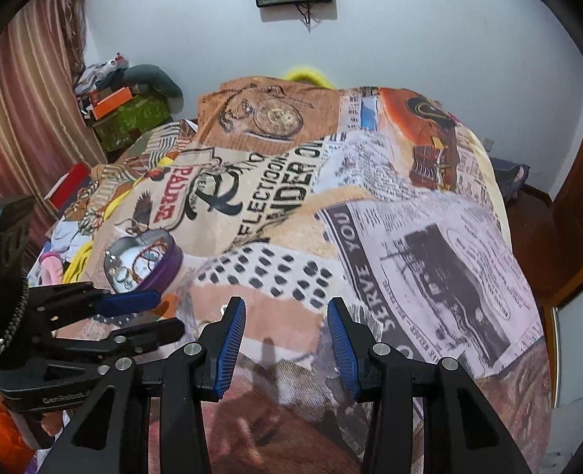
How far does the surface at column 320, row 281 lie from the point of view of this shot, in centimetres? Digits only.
19.3

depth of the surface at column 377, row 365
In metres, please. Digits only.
0.070

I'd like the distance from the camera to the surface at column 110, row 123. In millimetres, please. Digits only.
1103

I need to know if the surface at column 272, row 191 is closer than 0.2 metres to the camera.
No.

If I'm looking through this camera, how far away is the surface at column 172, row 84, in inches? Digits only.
48.8

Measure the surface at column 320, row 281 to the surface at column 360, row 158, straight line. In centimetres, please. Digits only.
22.9

